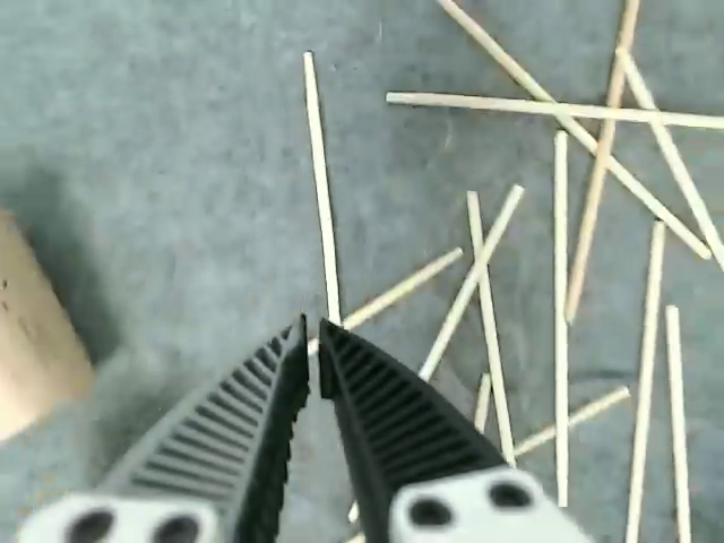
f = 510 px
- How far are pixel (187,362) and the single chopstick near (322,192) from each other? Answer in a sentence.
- The 3D distance between pixel (187,362) and the single chopstick near (322,192) comes to 4.3 in.
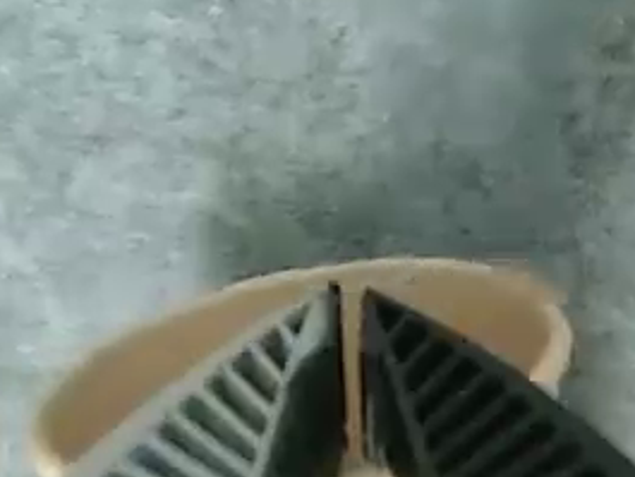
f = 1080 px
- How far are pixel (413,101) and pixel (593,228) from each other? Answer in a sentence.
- The 3D distance between pixel (413,101) and pixel (593,228) comes to 1.5 in.
